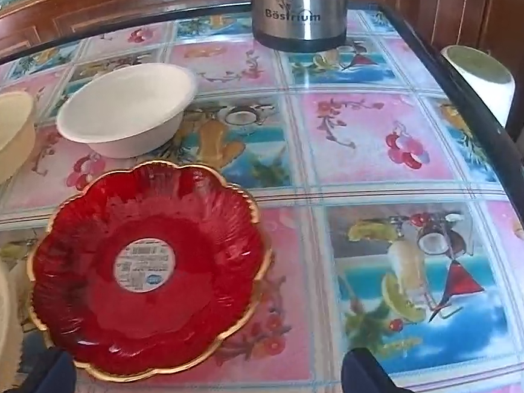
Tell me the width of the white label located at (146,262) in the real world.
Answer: ~4.4 cm
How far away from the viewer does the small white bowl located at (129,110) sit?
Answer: ~35.7 cm
